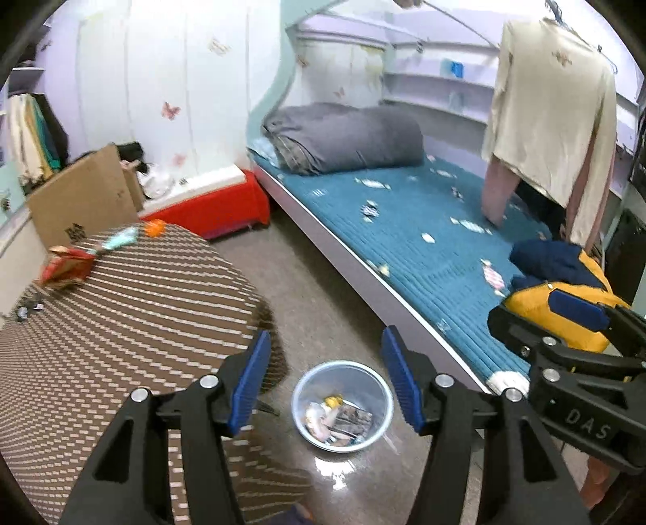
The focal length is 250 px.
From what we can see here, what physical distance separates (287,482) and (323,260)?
121.5cm

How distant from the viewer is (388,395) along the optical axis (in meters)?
0.542

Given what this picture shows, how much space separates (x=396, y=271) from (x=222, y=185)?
1132 mm

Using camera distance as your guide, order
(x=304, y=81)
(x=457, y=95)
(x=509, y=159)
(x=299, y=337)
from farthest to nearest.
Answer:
(x=304, y=81)
(x=457, y=95)
(x=299, y=337)
(x=509, y=159)

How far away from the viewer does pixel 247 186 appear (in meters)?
1.335

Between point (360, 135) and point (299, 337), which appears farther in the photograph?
point (360, 135)

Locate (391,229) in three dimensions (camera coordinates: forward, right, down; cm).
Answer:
(80.2, 21.9, -13.3)

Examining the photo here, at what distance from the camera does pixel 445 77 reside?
1071 millimetres

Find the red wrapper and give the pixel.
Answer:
(65, 270)

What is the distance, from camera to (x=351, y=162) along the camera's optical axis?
1.183 metres

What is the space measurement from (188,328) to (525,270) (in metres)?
0.874

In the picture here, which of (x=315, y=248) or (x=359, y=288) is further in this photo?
(x=315, y=248)

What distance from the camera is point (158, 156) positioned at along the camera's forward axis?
119.6cm

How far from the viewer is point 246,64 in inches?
43.66

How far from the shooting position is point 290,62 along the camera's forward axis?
1.210 metres

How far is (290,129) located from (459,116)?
1.099 m

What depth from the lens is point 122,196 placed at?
0.817 m

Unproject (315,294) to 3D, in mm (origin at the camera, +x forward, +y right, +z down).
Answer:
(1159, -47, 113)

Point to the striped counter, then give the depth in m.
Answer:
[133, 307], 0.200 m
